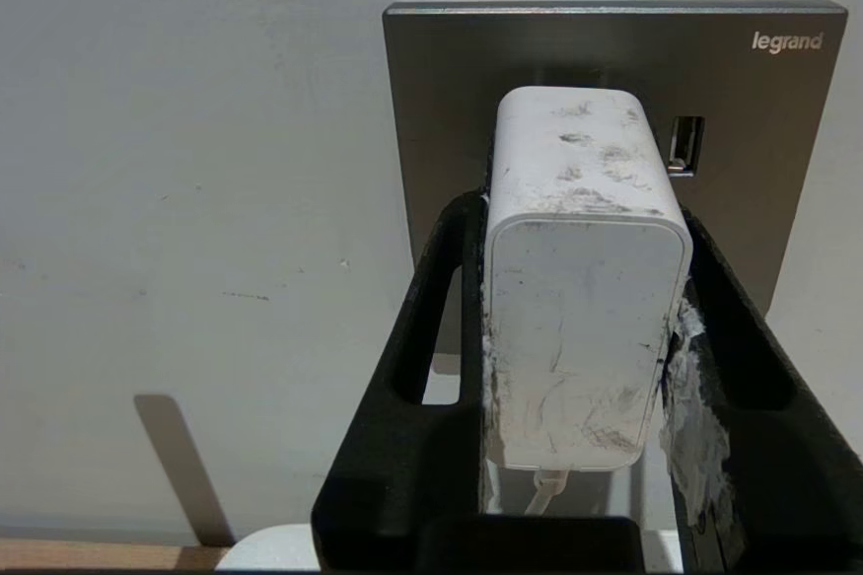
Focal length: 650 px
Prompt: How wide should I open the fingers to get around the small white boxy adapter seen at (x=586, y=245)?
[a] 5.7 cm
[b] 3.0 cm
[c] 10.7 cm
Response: b

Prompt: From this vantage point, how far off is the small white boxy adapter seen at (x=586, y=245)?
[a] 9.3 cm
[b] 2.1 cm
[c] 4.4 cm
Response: a

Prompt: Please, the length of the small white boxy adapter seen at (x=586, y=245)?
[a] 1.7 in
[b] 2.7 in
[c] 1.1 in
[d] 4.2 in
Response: b

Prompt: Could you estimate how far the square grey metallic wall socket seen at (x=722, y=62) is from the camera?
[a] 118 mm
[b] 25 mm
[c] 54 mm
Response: a

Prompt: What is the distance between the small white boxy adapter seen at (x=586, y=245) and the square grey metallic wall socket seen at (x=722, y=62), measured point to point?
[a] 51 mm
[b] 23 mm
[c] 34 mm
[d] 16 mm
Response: a

